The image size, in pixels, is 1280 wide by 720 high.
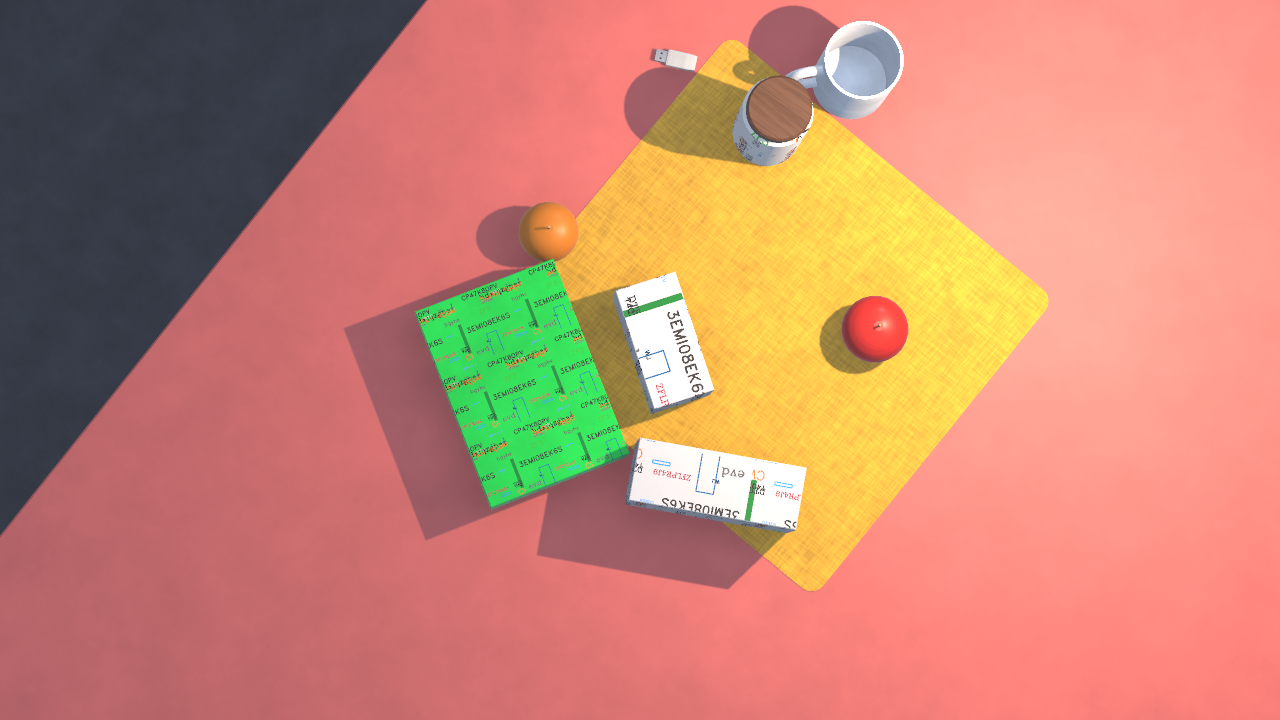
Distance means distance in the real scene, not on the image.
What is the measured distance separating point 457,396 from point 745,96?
0.409m

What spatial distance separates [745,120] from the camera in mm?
2768

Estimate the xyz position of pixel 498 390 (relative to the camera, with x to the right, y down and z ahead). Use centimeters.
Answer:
(-14.0, 3.0, 279.7)

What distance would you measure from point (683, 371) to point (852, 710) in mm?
383

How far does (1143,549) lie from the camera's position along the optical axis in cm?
287.3

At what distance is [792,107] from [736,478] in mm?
365

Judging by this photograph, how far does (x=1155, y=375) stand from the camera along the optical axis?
2.891 metres

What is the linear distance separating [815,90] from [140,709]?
0.920 m

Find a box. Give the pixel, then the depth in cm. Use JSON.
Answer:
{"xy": [663, 342], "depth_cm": 279.9}

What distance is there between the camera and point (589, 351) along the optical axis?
280.6 centimetres

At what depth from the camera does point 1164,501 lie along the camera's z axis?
2879 millimetres

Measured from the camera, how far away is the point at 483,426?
9.165 feet

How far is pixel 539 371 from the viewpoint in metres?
2.801

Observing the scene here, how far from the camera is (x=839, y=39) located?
2848 mm

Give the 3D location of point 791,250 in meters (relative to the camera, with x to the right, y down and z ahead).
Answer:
(0.154, -0.111, 2.883)
